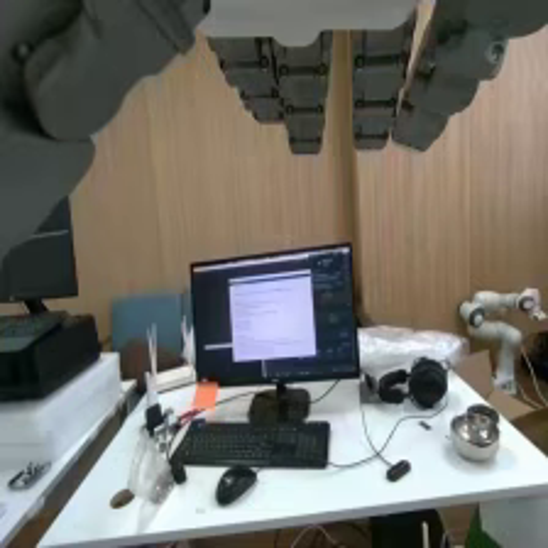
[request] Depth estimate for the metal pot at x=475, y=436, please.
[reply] 83.0 cm
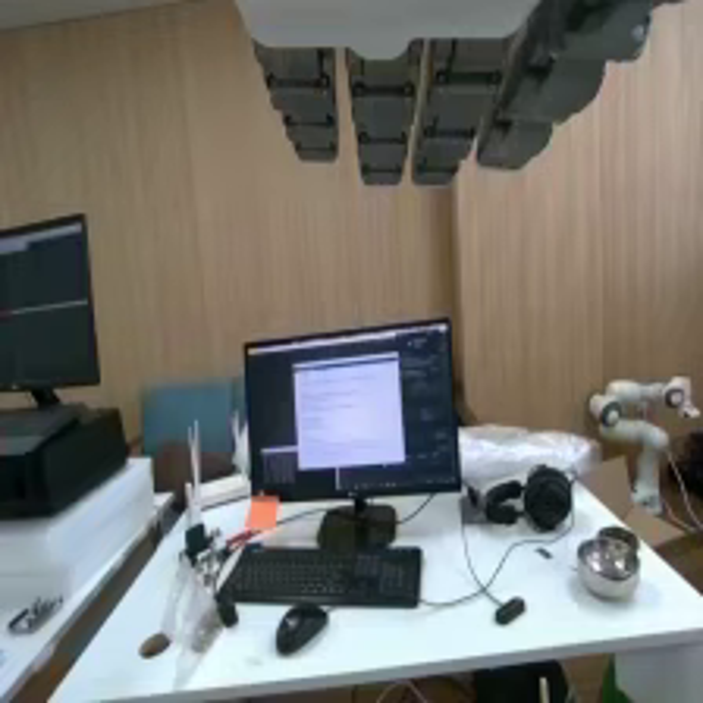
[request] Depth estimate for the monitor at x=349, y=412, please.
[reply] 110.6 cm
